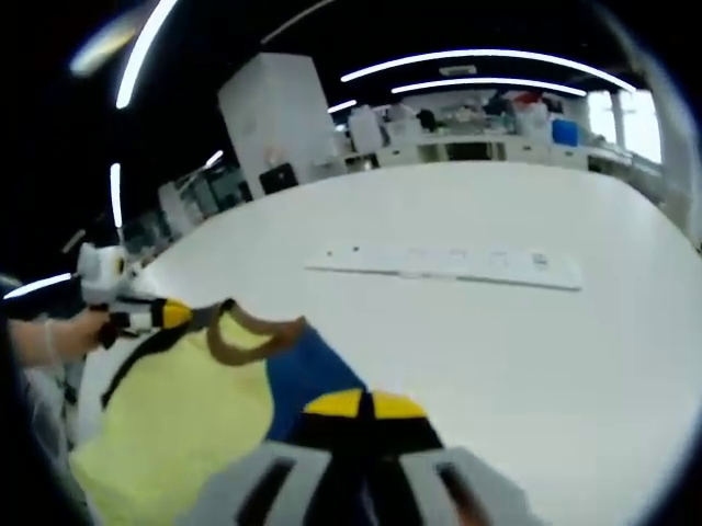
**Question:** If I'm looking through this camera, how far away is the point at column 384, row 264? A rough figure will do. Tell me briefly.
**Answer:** Close to 9 inches.

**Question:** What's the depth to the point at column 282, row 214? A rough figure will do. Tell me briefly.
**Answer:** 23 inches, roughly.

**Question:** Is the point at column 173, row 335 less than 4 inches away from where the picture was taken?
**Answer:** nope

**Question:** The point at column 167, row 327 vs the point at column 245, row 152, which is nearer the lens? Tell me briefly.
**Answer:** Pretty sure it's the point at column 167, row 327.

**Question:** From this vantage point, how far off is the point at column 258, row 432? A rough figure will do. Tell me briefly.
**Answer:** The point at column 258, row 432 sits about 4 inches away.

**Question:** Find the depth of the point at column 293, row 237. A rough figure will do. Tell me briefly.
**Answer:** Depth: 15 inches.

